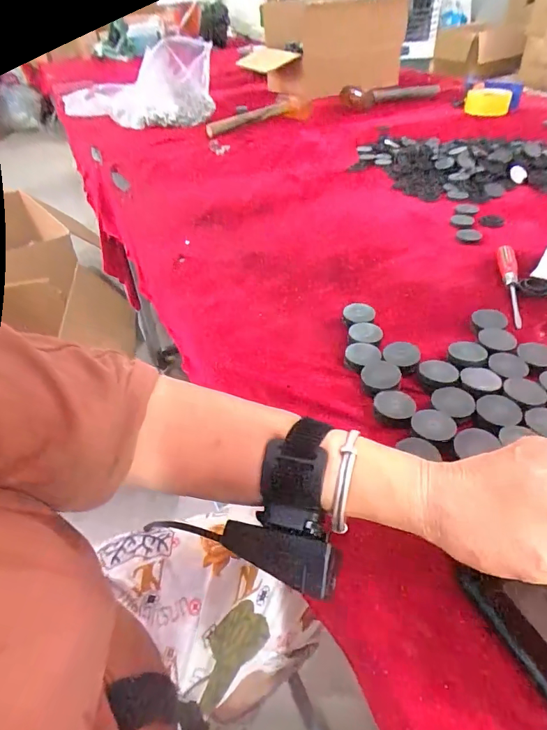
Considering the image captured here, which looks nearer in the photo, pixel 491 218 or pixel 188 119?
pixel 491 218

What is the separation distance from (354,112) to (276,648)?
3.847ft

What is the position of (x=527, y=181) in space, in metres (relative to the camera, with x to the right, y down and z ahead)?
(0.426, -0.307, 0.733)

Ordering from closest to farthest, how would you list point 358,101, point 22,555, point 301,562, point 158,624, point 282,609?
point 22,555 < point 301,562 < point 158,624 < point 282,609 < point 358,101

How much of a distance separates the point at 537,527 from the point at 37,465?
0.250 metres

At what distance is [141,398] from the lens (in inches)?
10.38

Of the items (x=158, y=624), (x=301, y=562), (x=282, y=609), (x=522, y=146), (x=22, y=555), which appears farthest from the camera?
(x=522, y=146)

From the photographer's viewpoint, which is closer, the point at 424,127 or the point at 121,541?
the point at 121,541

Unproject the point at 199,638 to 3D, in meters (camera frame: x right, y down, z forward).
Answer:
(-0.065, 0.243, 0.388)

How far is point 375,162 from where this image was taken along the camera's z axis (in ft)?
2.801

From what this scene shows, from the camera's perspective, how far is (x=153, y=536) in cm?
43.7

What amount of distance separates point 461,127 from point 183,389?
1207mm

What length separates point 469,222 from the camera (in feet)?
2.118

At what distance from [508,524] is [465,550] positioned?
2.6 centimetres

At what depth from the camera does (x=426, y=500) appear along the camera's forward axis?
0.230 metres

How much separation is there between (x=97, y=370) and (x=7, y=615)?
0.410 feet

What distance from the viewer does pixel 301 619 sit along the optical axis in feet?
1.397

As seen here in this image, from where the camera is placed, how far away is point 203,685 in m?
0.386

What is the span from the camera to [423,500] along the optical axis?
0.231 meters

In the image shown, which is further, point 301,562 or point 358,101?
point 358,101

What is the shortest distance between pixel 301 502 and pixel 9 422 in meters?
0.159

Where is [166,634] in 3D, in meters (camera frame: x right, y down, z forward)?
(-0.093, 0.235, 0.381)

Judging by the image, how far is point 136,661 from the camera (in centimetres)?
30.9
